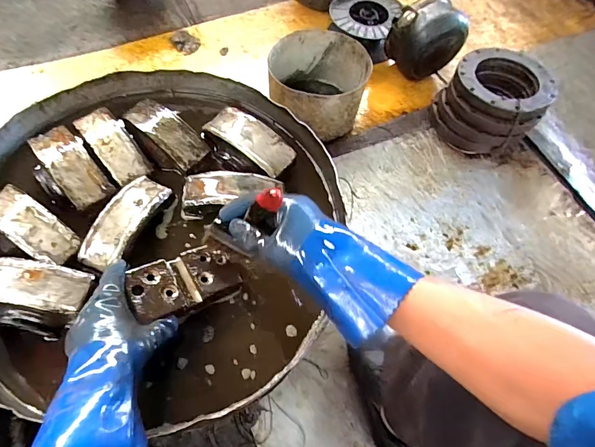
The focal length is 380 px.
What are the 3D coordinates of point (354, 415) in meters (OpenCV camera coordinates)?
(0.114, 0.391, 0.780)

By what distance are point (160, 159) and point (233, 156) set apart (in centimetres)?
12.1

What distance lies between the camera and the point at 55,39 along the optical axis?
4.033 feet

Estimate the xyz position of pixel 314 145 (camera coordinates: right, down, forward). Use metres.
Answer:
(0.026, -0.126, 0.611)

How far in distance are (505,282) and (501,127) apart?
39.2cm

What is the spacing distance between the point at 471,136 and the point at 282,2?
83.6 cm

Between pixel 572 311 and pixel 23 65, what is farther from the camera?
pixel 23 65

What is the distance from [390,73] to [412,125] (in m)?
0.297

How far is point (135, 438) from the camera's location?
34.0 cm

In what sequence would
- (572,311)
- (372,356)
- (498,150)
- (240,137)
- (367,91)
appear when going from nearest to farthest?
(572,311)
(240,137)
(372,356)
(498,150)
(367,91)

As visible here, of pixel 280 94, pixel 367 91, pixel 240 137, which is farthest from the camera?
pixel 367 91

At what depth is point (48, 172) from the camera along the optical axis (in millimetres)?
540

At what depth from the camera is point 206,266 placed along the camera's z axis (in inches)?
20.36

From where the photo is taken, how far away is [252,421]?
747mm

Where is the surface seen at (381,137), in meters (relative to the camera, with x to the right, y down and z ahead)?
(0.238, -0.247, 1.102)

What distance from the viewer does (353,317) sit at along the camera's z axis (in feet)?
1.149

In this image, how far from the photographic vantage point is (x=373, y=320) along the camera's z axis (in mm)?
346

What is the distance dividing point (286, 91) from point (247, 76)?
0.305m

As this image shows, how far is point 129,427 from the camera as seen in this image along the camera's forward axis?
1.114ft

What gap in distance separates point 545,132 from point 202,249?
1.095 metres

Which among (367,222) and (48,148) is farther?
(367,222)

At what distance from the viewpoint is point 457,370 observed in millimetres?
339

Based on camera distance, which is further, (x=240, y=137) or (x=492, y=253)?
(x=492, y=253)
